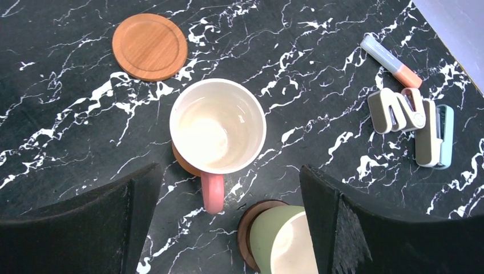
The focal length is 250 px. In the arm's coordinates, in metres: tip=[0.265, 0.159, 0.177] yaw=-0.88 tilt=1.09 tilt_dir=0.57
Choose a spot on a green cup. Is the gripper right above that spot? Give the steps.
Green cup: pixel (279, 222)
Going straight down, the gripper lands at: (216, 174)
Gap right in the picture ≈ 0.059 m
Gap up in the picture ≈ -0.041 m
Picture right, in the arm's axes = (cos(yaw), sin(yaw)) = (cos(-0.88), sin(-0.88)) = (0.637, -0.771)
Picture up, in the arm's axes = (-sin(yaw), cos(yaw)) = (0.771, 0.637)
Move = gap right × picture right + gap up × picture up = 0.059 × (0.637, -0.771) + (-0.041) × (0.771, 0.637) = (0.006, -0.072) m
Target = tip + move = (0.265, 0.159) + (0.006, -0.072) = (0.271, 0.087) m
Distance to move = √(0.006² + (-0.072)²) = 0.072 m
Lined up (within 0.02 m)? 0.072 ≥ 0.02, so no
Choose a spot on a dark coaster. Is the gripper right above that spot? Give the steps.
Dark coaster: pixel (264, 205)
Going straight down, the gripper lands at: (216, 174)
Gap right in the picture ≈ 0.075 m
Gap up in the picture ≈ -0.031 m
Picture right, in the arm's axes = (cos(yaw), sin(yaw)) = (cos(-0.88), sin(-0.88)) = (0.637, -0.771)
Picture up, in the arm's axes = (-sin(yaw), cos(yaw)) = (0.771, 0.637)
Move = gap right × picture right + gap up × picture up = 0.075 × (0.637, -0.771) + (-0.031) × (0.771, 0.637) = (0.024, -0.078) m
Target = tip + move = (0.265, 0.159) + (0.024, -0.078) = (0.289, 0.081) m
Distance to move = √(0.024² + (-0.078)²) = 0.082 m
Lined up (within 0.02 m)? 0.082 ≥ 0.02, so no
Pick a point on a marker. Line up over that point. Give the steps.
Marker: pixel (402, 72)
Going straight down, the gripper lands at: (216, 174)
Gap right in the picture ≈ 0.306 m
Gap up in the picture ≈ 0.169 m
Picture right, in the arm's axes = (cos(yaw), sin(yaw)) = (cos(-0.88), sin(-0.88)) = (0.637, -0.771)
Picture up, in the arm's axes = (-sin(yaw), cos(yaw)) = (0.771, 0.637)
Move = gap right × picture right + gap up × picture up = 0.306 × (0.637, -0.771) + 0.169 × (0.771, 0.637) = (0.325, -0.128) m
Target = tip + move = (0.265, 0.159) + (0.325, -0.128) = (0.590, 0.031) m
Distance to move = √(0.325² + (-0.128)²) = 0.349 m
Already lined up (within 0.02 m)? 0.349 ≥ 0.02, so no
